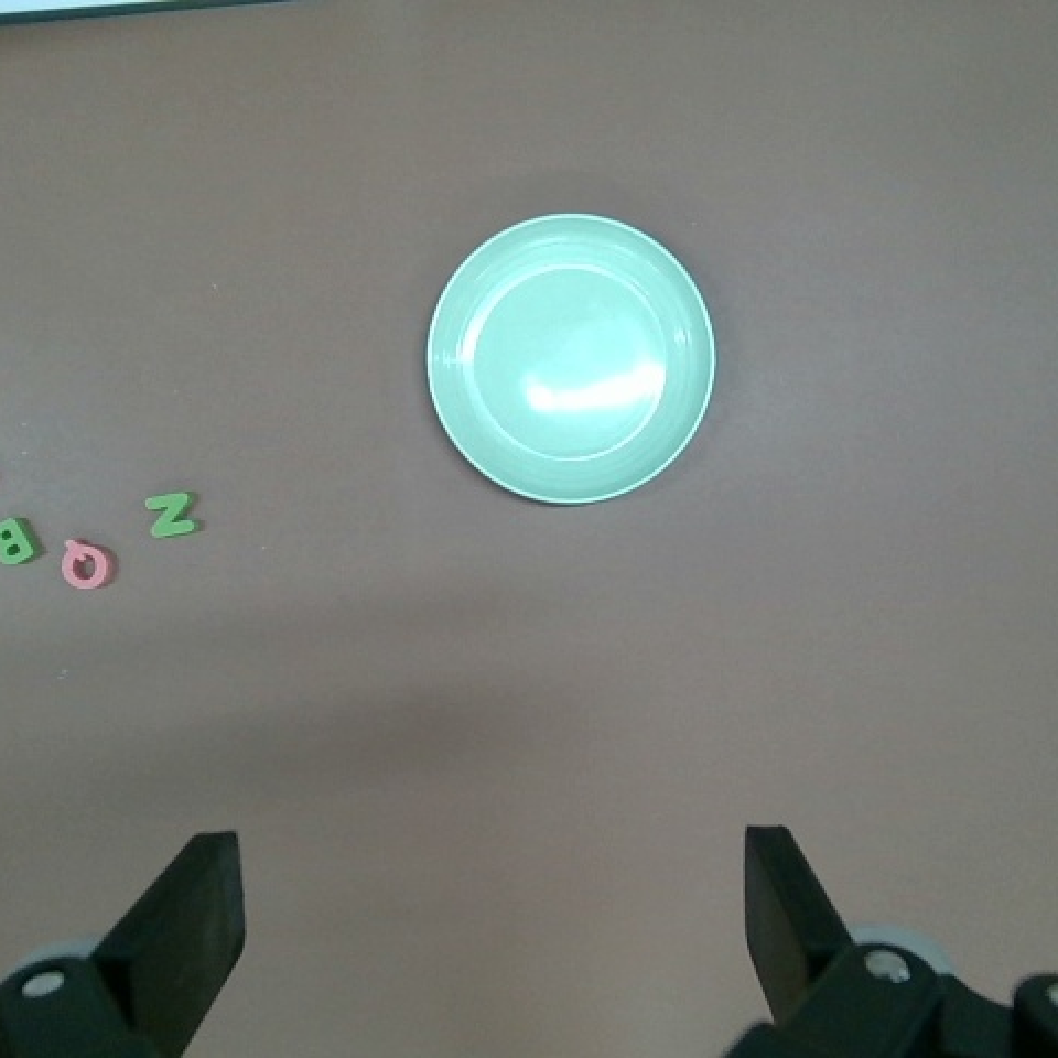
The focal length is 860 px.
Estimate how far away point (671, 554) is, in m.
0.62
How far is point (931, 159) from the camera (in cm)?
60.4
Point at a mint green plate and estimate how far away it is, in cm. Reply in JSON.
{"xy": [571, 347], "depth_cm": 60.5}
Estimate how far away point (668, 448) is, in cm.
59.4
